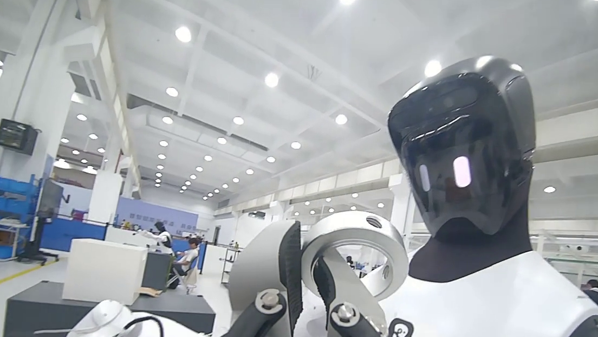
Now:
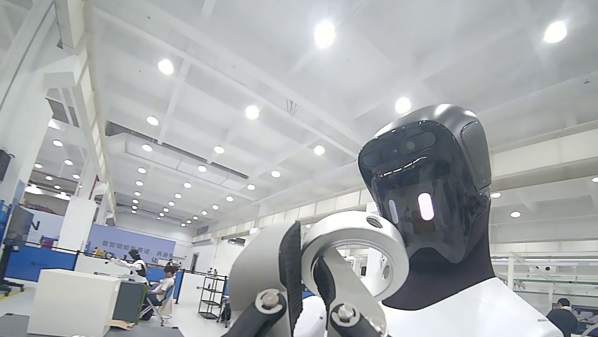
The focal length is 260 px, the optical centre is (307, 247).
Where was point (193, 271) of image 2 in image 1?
[215, 243]
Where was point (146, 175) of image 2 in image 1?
[168, 148]
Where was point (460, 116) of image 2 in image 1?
[506, 69]
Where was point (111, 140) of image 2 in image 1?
[133, 113]
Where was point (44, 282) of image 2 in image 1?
[76, 251]
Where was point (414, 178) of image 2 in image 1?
[449, 141]
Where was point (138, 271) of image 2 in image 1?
[164, 242]
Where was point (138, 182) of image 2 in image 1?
[160, 155]
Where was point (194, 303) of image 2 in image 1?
[217, 274]
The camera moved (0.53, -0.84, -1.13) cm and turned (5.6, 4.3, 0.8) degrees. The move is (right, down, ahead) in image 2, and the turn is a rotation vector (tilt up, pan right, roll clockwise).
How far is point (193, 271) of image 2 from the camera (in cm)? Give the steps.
Match in image 1: (215, 243)
Lens distortion: small
Without the rotation = (215, 243) rotated by (-5.6, -4.3, -0.8) degrees = (192, 270)
Disparity in x = 192 - 193 = -1 px, too small to triangulate
Estimated depth ≈ 667.4 cm
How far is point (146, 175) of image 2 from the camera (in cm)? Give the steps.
Match in image 1: (168, 148)
Lens distortion: small
Without the rotation = (168, 148) rotated by (-5.6, -4.3, -0.8) degrees = (146, 175)
Disparity in x = 146 - 146 = 0 px, too small to triangulate
Estimated depth ≈ 684.0 cm
